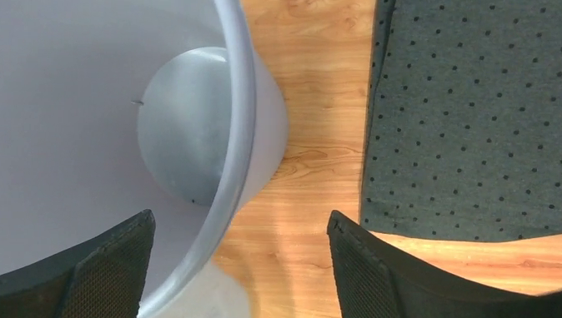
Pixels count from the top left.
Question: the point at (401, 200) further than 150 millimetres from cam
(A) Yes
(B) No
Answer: A

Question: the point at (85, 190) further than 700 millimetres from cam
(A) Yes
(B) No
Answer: B

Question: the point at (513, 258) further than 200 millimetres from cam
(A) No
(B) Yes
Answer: B

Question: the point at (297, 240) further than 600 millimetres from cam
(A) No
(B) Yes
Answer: A

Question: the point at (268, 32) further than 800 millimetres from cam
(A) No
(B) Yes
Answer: A

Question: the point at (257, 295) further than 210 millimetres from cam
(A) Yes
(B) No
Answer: A

